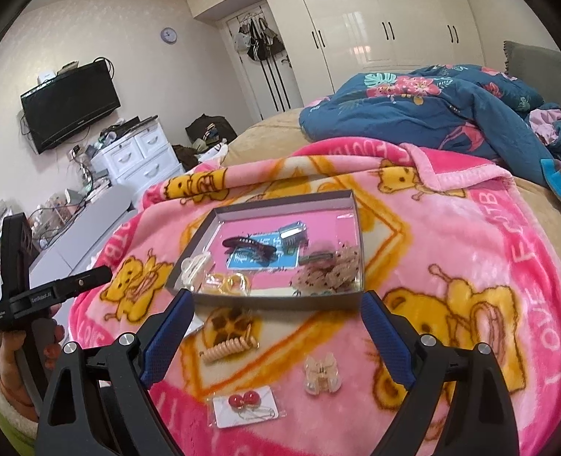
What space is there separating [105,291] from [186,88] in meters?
2.430

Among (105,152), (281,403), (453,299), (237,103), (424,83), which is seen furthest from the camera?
(237,103)

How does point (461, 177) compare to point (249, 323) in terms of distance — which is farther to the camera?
point (461, 177)

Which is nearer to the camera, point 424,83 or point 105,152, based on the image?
point 424,83

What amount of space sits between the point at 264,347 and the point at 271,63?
11.280 feet

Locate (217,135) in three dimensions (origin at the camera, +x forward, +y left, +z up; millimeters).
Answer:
(2136, 646, 952)

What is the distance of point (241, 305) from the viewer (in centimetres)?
29.9

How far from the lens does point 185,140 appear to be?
210.4cm

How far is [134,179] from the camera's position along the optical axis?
4.163 feet

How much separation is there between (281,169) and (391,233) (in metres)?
0.308

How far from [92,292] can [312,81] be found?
2.729 meters

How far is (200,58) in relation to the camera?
2120mm

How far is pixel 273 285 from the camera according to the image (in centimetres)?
32.4

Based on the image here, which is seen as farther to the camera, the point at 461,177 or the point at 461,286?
the point at 461,177

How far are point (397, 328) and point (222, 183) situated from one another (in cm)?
55.8

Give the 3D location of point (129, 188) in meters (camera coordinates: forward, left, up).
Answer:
(1.233, 0.995, 0.265)

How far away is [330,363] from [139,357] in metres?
0.188

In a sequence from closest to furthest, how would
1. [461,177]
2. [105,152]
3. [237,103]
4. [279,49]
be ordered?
[461,177], [105,152], [279,49], [237,103]

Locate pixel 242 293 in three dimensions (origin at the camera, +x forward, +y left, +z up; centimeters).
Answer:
(32.2, 5.7, -9.7)

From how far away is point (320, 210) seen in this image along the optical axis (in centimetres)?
43.9

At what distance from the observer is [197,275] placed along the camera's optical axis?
353 millimetres

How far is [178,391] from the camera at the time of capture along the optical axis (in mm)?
214

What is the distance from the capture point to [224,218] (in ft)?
1.649
